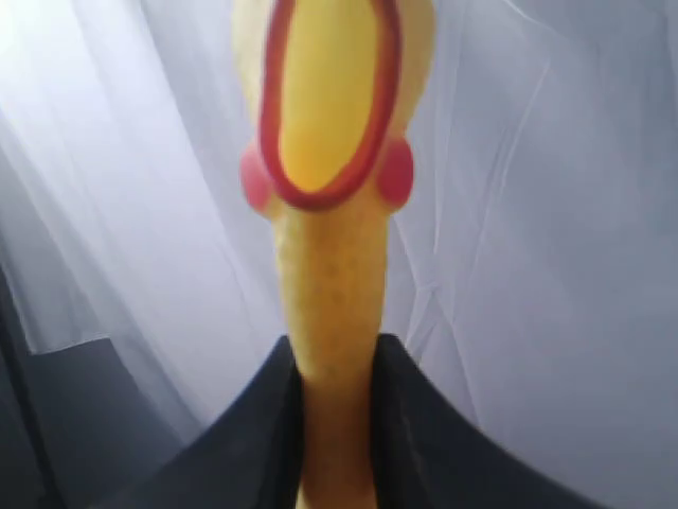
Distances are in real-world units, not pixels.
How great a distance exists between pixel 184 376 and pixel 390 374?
857 millimetres

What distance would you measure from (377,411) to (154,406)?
1068 millimetres

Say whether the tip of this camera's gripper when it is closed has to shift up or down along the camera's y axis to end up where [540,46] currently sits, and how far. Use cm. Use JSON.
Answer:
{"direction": "up", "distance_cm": 20.3}

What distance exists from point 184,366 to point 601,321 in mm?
630

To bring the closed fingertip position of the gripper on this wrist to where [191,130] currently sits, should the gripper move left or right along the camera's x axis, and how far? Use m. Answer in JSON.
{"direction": "left", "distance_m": 0.191}

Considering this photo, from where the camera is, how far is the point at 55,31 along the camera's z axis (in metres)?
0.726

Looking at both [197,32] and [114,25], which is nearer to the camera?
[197,32]

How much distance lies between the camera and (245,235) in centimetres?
71.1

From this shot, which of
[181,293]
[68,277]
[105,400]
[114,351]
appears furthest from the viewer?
[105,400]

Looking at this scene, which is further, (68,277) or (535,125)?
(68,277)

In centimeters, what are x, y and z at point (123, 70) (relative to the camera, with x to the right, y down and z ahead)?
(-28.4, -21.4, 69.8)

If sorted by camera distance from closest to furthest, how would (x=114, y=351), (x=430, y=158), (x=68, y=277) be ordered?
(x=430, y=158)
(x=68, y=277)
(x=114, y=351)

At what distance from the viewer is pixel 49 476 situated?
1006 millimetres

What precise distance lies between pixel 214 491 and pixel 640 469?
68.8cm

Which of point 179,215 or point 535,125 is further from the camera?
point 179,215

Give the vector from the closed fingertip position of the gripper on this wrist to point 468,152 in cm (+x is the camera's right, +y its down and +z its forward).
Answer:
(13.7, -11.5, 42.5)

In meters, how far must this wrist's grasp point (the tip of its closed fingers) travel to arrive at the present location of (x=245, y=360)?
0.715

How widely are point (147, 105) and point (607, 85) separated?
0.547m

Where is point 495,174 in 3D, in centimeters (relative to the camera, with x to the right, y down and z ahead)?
(16.4, -6.0, 54.3)

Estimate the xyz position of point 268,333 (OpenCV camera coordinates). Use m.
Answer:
(-0.100, 0.148, 0.761)

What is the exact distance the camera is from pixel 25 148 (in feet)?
2.782

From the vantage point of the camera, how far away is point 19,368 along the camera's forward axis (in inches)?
39.51

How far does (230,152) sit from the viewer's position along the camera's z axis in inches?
26.40

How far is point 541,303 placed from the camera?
1.885 feet

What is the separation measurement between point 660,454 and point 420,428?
65.0 centimetres

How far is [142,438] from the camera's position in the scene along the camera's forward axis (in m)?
1.117

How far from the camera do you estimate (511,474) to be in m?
0.065
